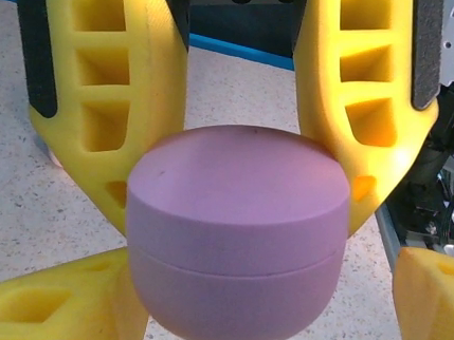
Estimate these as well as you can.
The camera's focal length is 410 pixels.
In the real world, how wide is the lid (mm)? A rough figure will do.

37 millimetres.

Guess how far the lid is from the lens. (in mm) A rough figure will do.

65 millimetres.

